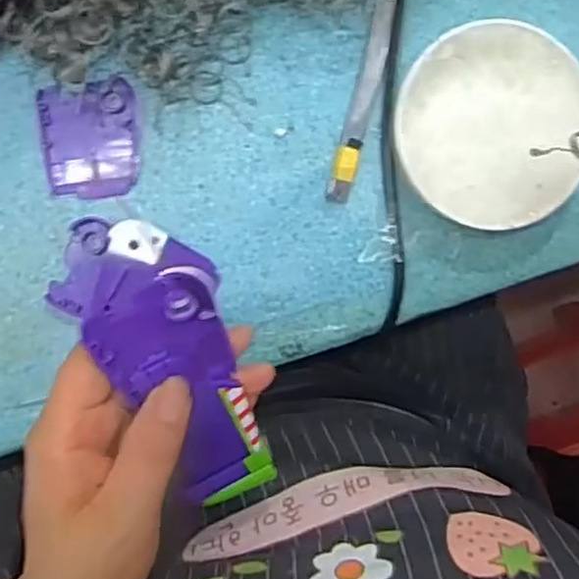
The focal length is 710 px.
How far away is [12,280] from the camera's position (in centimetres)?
38.9

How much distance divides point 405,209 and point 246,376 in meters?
0.142

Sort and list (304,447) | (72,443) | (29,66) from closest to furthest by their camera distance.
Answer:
1. (72,443)
2. (29,66)
3. (304,447)

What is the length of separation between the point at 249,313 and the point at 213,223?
54 millimetres

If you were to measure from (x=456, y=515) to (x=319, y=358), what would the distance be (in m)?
0.219

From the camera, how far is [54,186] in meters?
0.387

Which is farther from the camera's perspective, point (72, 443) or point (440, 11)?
point (440, 11)

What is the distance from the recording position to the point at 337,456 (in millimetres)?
403

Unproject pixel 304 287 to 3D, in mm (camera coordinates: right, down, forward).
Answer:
(9, -1, 399)

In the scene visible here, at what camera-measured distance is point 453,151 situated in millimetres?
380

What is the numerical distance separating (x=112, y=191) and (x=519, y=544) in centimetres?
26.9

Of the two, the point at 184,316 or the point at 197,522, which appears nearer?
the point at 184,316

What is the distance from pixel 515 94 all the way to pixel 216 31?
0.165 meters

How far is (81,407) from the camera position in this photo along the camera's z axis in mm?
283

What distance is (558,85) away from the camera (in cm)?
37.8

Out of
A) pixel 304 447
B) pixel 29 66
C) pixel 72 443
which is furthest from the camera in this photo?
pixel 304 447

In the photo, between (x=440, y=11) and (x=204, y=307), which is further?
(x=440, y=11)

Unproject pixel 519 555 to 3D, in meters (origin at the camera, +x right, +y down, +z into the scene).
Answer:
(0.097, 0.112, 0.298)

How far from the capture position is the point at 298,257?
1.307 ft

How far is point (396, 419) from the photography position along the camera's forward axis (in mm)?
458

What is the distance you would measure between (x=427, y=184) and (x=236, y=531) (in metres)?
0.205

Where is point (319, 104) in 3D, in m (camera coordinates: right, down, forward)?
(0.017, -0.102, 0.392)

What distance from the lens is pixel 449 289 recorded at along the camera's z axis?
40.7 centimetres
